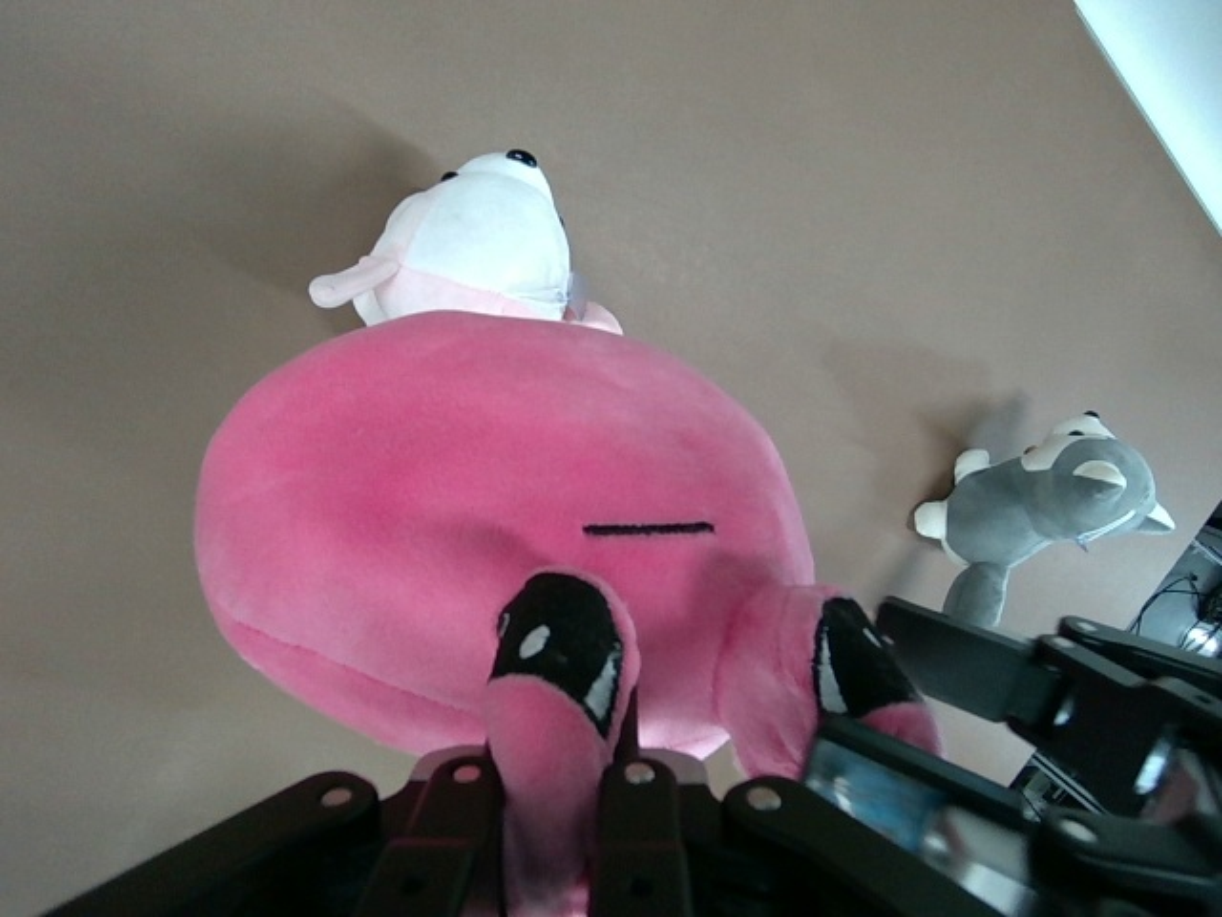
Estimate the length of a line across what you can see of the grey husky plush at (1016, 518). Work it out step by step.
Real span ≈ 19.3 cm
Endpoints: (949, 554), (1136, 455)
Apparent span = √((1136 - 949)² + (554 - 455)²) = 212 px
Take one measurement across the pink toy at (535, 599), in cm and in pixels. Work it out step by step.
Real span ≈ 13.4 cm
Endpoints: (335, 717), (778, 458)
Apparent span = √((778 - 335)² + (717 - 458)²) = 513 px
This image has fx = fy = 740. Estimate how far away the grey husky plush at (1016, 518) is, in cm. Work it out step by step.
Depth = focal length × real span / apparent span = 740 × 19.3 / 212 = 67.4 cm
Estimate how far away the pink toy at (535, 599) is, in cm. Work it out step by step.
Depth = focal length × real span / apparent span = 740 × 13.4 / 513 = 19.3 cm
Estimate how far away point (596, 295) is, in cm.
55.9
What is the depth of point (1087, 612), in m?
1.013
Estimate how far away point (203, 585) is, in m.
0.187
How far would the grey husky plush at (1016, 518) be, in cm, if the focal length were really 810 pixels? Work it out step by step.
Depth = focal length × real span / apparent span = 810 × 19.3 / 212 = 73.7 cm
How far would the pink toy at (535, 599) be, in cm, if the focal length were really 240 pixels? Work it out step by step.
Depth = focal length × real span / apparent span = 240 × 13.4 / 513 = 6.3 cm
